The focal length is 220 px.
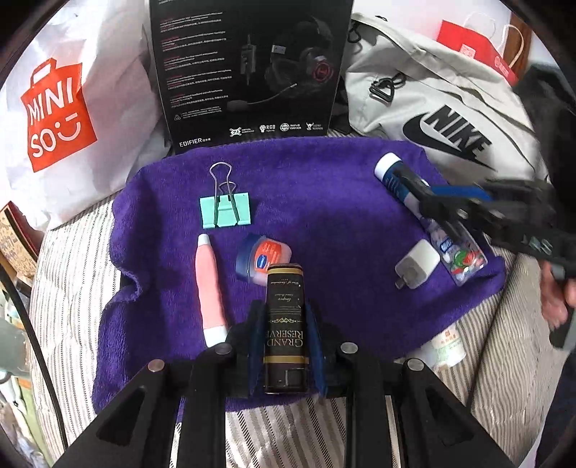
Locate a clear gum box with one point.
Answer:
(460, 256)

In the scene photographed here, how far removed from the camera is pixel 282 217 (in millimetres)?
192

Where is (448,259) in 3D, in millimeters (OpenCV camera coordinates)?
(156, 9, 169)

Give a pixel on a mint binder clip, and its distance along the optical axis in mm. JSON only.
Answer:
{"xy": [225, 211], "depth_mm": 176}

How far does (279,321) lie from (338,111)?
12.91 inches

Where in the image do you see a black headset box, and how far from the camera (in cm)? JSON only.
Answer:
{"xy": [247, 68], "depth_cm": 17.2}

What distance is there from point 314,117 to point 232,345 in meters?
0.277

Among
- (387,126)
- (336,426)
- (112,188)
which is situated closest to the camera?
(336,426)

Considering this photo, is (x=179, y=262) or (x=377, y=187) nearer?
(x=179, y=262)

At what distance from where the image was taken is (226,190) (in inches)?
7.96

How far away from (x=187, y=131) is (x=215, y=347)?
242 mm

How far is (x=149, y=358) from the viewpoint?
10.7 centimetres

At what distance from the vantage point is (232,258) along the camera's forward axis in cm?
16.8

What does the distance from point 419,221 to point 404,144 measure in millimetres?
106

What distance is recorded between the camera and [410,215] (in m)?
0.208

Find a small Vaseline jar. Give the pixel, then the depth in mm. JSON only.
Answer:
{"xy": [262, 256], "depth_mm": 149}

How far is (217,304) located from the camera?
139mm

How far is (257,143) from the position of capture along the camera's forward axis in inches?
7.81

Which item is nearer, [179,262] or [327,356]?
[327,356]

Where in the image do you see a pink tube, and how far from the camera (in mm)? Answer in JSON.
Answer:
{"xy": [210, 284], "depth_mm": 145}

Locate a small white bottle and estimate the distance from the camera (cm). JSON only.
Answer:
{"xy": [446, 350], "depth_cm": 12.0}

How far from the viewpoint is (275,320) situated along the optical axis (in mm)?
115

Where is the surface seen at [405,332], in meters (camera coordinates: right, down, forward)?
(0.093, 0.064, 0.144)
